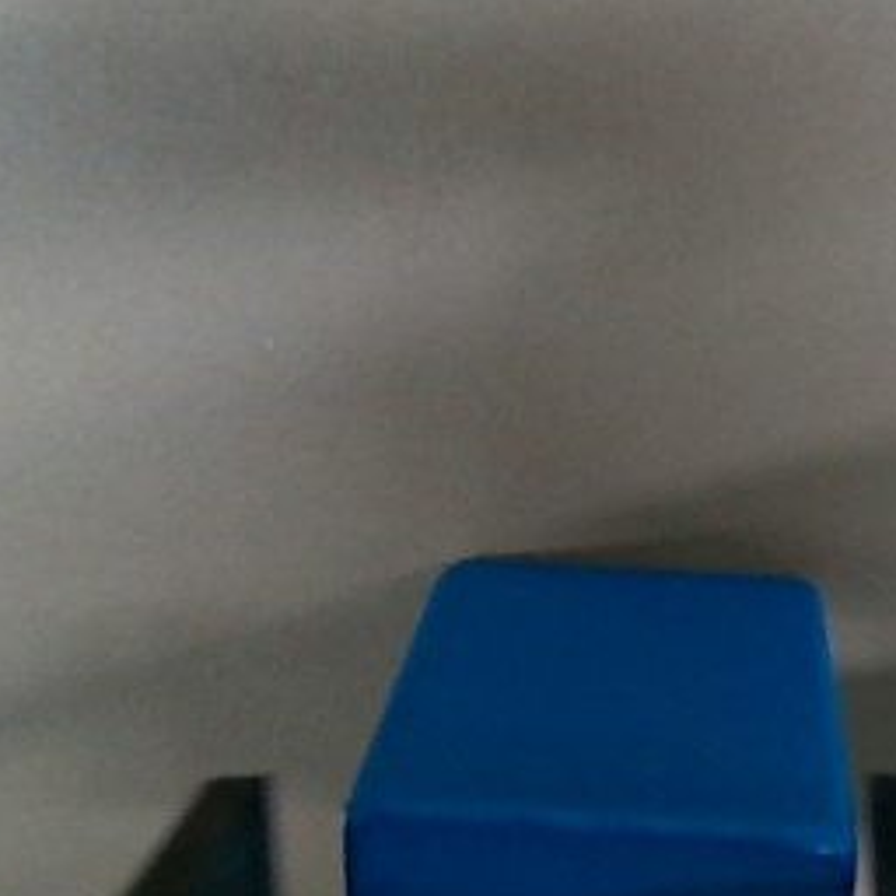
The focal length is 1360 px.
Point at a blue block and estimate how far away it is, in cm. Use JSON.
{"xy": [603, 810], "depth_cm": 12.7}
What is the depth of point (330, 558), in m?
0.17
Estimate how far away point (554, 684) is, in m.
0.15
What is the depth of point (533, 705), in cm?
14.2
